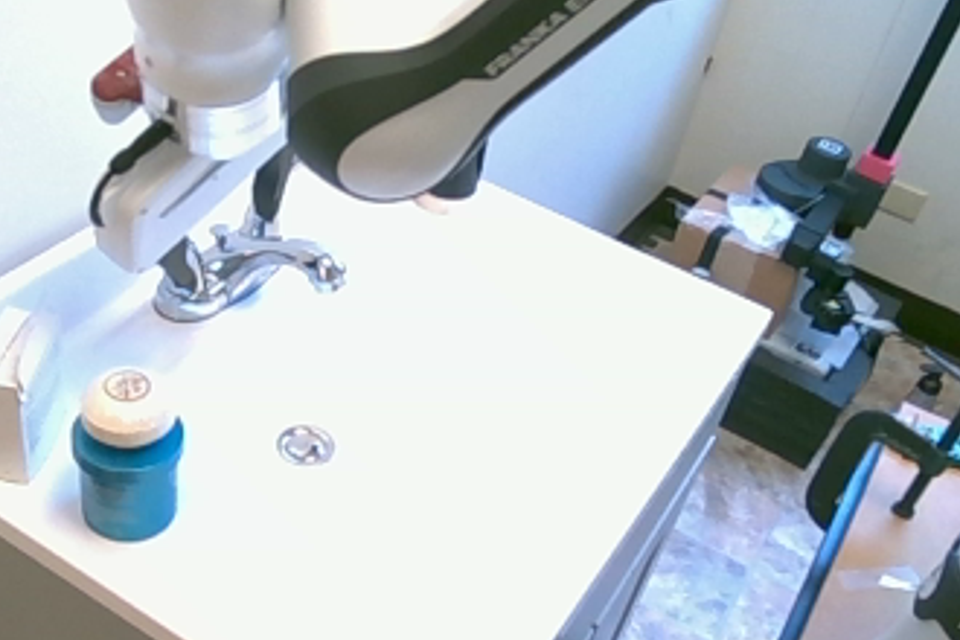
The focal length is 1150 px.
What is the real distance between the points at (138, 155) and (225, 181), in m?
0.089
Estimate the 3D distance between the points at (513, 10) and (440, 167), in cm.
9.2
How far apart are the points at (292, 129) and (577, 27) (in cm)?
14.8
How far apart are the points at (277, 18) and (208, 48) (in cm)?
4.2
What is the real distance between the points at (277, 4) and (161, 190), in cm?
14.0
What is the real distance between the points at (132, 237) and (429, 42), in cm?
24.3
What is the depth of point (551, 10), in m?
0.516
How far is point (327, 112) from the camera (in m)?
0.558
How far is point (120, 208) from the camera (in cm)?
68.5
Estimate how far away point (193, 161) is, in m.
0.699
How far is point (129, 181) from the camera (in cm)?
68.2
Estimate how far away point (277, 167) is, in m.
0.821
